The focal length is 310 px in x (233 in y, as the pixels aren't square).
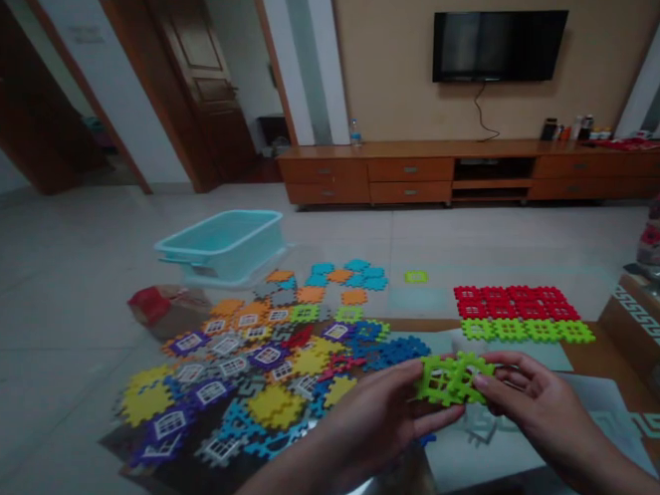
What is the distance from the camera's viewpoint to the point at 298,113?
2.006 m

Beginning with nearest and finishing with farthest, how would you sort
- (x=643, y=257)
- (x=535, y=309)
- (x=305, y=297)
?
(x=535, y=309), (x=305, y=297), (x=643, y=257)

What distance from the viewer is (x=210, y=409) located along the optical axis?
51.0 centimetres

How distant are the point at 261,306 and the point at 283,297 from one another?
4.4 centimetres

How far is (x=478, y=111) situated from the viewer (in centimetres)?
169.6

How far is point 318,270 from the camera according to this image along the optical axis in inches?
31.02

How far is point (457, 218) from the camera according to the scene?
1806mm

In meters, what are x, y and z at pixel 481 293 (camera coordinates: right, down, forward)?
(0.314, 0.130, 0.604)

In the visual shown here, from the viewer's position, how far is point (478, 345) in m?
0.496

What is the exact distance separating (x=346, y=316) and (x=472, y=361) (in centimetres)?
32.4

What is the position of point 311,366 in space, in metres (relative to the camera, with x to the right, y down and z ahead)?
(-0.023, 0.245, 0.530)

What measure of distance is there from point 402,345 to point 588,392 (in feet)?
1.754

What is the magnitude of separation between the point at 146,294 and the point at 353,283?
0.958m

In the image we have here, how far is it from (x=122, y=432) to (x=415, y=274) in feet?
2.134

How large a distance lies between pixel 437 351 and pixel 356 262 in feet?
1.165

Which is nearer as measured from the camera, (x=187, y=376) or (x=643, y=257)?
(x=187, y=376)

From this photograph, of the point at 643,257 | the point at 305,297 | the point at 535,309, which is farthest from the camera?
the point at 643,257

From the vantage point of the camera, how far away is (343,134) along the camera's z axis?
2047 millimetres

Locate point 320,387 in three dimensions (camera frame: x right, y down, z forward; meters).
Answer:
(-0.007, 0.268, 0.492)

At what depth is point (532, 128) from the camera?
1733 mm

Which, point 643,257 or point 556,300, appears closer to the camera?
point 556,300

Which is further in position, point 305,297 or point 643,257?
point 643,257

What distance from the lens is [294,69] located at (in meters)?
1.758
